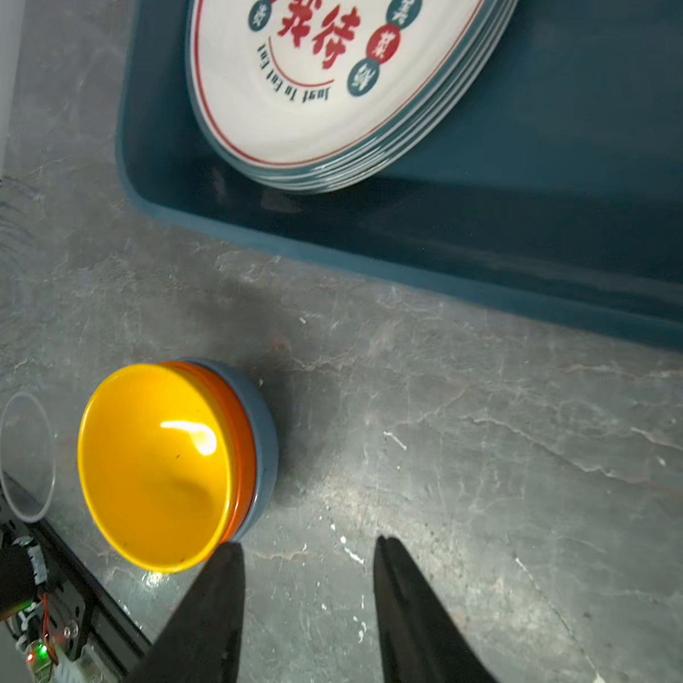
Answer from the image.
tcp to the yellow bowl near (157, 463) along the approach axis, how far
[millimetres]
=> 143 millimetres
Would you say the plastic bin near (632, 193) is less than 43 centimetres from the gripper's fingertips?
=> Yes
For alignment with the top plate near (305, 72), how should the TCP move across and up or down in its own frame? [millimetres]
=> 2 millimetres to the right and 117 millimetres up
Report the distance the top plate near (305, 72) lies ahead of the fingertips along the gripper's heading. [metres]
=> 0.200 metres
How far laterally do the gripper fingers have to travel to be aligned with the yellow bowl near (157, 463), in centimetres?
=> 10.3 centimetres to the left
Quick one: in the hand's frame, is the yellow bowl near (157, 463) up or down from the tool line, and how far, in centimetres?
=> 10.7 centimetres down
